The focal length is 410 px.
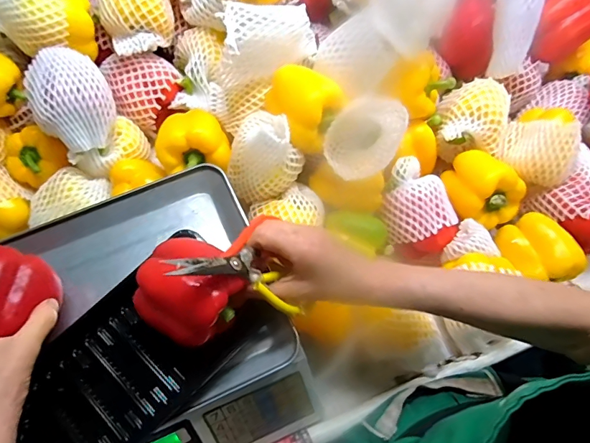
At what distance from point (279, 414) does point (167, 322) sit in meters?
0.18

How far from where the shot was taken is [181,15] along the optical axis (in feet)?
1.97

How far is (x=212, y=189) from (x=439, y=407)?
333 millimetres

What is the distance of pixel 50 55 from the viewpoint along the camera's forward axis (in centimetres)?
47.9

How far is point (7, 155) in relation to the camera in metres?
0.53

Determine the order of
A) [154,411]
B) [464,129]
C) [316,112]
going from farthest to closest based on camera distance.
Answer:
[464,129] > [316,112] > [154,411]

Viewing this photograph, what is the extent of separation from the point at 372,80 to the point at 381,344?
31.0cm

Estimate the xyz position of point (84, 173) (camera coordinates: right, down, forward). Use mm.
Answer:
(-267, -58, 528)

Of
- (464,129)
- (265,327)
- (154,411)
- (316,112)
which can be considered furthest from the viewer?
(464,129)

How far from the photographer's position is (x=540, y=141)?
1.743 feet

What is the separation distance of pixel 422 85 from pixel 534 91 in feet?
0.72

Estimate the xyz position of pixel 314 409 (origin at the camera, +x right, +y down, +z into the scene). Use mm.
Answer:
(23, 216, 455)

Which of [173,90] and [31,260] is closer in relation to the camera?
[31,260]

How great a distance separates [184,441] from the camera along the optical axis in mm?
411

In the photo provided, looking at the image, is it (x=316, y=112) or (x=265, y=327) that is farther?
(x=316, y=112)

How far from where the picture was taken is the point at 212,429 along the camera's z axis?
1.378 ft

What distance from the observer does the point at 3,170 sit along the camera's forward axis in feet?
1.73

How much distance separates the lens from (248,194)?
21.09 inches

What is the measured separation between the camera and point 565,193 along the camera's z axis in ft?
1.77

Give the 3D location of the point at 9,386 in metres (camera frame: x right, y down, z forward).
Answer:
(-0.221, 0.128, 0.307)

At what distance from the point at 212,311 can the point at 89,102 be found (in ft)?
0.99

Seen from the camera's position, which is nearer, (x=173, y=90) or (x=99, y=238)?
(x=99, y=238)

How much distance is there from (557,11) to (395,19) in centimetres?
22.3
